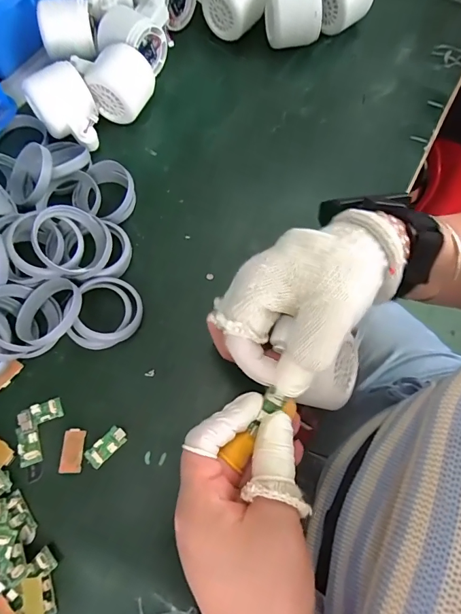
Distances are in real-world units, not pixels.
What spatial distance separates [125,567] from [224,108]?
1.436ft

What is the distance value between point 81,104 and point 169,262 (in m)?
0.188

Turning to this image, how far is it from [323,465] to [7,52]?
54.3 cm

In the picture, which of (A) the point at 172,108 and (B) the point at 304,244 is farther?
(A) the point at 172,108

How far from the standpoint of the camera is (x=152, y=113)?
1.433 ft

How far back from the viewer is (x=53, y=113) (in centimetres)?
39.0

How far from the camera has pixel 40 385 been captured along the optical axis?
1.085 ft

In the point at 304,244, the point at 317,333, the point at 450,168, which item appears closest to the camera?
the point at 317,333

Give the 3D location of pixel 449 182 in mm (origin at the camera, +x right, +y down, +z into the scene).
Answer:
(507, -288, 923)

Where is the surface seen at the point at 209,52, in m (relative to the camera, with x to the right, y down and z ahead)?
(-0.025, -0.302, 0.474)

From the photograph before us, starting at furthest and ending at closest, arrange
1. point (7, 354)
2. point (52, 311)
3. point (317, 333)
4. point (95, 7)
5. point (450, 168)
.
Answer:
point (450, 168)
point (95, 7)
point (52, 311)
point (7, 354)
point (317, 333)

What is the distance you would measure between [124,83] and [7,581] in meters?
0.433

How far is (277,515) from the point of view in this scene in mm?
200

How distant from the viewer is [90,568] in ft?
0.931

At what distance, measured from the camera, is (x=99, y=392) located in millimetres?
327

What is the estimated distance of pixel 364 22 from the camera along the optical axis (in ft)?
1.539

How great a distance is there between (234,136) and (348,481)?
14.07 inches

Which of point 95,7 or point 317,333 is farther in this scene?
point 95,7

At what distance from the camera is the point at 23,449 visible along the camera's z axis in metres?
0.305

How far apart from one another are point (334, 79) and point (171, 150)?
0.659 ft

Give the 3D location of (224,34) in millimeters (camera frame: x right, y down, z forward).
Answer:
(-7, -320, 468)

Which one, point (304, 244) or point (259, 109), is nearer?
point (304, 244)

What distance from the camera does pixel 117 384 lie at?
0.329 metres
